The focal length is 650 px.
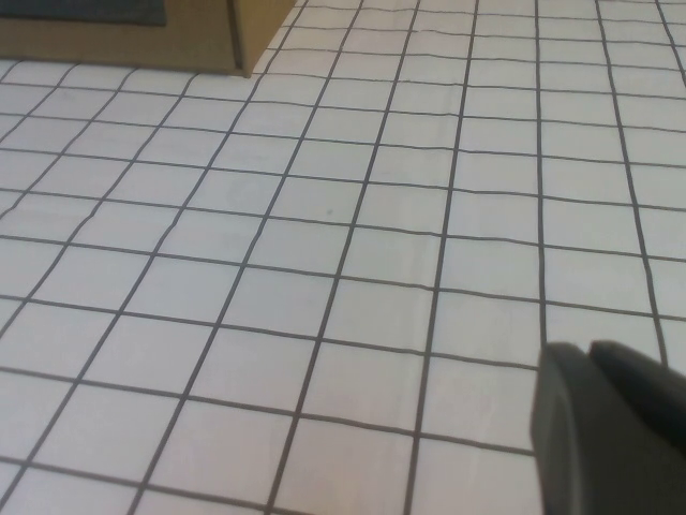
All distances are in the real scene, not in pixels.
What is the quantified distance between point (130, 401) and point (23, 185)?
183 millimetres

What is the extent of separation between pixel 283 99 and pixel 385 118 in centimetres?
7.4

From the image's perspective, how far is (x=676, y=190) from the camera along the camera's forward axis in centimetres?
34.9

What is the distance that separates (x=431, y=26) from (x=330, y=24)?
8.0 cm

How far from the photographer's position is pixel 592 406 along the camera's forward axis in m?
0.089

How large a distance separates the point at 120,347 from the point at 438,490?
15.1 centimetres

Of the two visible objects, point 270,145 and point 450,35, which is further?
point 450,35

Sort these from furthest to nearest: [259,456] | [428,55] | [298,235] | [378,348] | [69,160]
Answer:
[428,55]
[69,160]
[298,235]
[378,348]
[259,456]

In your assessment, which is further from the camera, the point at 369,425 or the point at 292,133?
the point at 292,133

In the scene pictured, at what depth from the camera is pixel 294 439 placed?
0.251 meters

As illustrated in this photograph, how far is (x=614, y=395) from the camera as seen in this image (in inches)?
3.62

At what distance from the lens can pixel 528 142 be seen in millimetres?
389

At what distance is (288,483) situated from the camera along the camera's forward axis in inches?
9.37

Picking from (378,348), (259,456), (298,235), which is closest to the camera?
(259,456)

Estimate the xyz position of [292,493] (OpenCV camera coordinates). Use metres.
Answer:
(-0.015, 0.083, 0.235)

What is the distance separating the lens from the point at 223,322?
0.297 metres

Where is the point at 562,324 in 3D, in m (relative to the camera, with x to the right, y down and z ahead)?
(0.100, 0.026, 0.285)

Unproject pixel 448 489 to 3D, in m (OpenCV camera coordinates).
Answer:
(0.041, 0.080, 0.233)

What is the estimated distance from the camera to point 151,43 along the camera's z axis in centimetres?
45.8

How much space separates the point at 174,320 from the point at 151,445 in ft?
0.213

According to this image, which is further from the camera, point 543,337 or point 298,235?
point 298,235

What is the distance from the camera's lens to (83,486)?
242mm

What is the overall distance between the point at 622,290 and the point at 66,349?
252 mm
